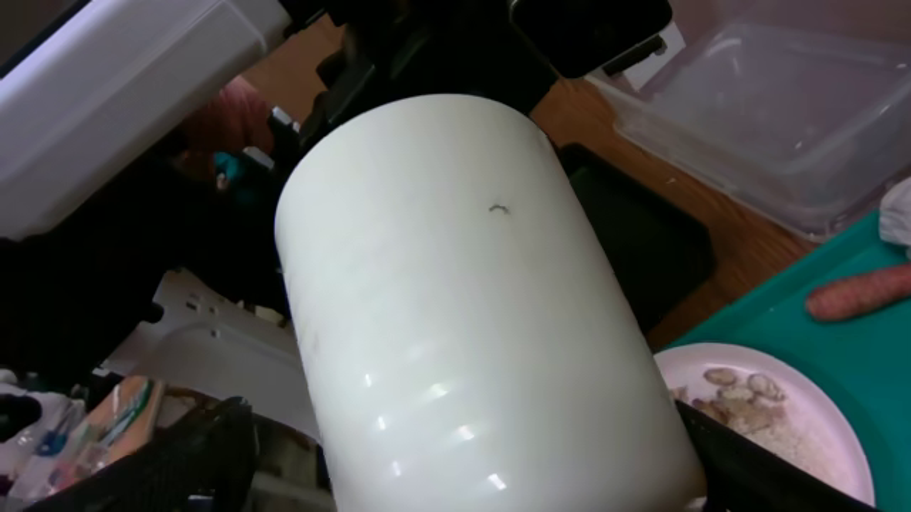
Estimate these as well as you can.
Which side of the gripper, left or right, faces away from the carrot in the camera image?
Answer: Left
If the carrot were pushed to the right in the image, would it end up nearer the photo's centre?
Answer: No
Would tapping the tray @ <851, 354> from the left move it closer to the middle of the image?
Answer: No
